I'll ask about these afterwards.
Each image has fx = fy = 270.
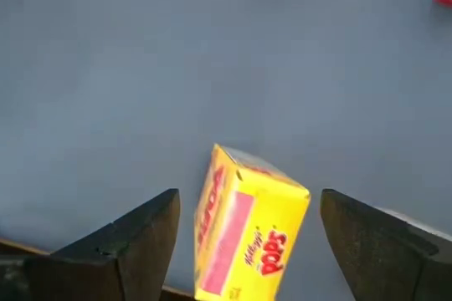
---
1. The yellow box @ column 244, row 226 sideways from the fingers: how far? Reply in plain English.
The left/right gap between the gripper fingers and the yellow box @ column 244, row 226 measures 0.2 centimetres left.
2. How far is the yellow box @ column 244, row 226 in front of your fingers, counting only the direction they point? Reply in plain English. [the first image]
The forward offset of the yellow box @ column 244, row 226 from the gripper's fingertips along the gripper's axis is 1.0 centimetres.
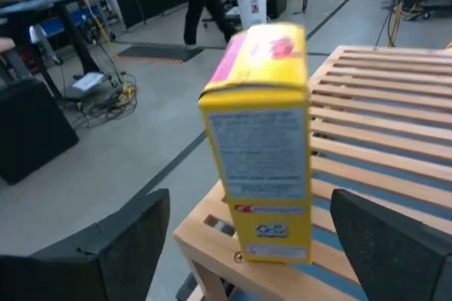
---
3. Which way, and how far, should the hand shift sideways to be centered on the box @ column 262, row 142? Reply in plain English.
Seen from the wrist camera, the box @ column 262, row 142 is offset from the fingertips by 0.5 centimetres right.
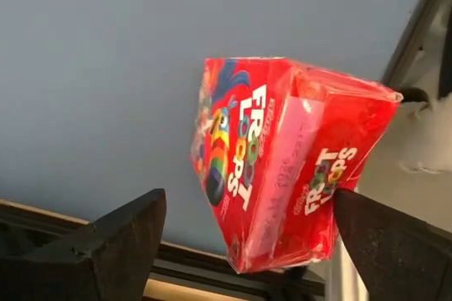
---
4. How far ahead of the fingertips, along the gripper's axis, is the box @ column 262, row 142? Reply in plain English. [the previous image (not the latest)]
Depth-wise, along the approach, the box @ column 262, row 142 lies in front of the fingers by 1.1 centimetres.
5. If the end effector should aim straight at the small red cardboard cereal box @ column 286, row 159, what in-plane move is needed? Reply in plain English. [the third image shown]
In its own frame, the gripper should go toward the small red cardboard cereal box @ column 286, row 159 by 0.9 centimetres right and 2.4 centimetres up.
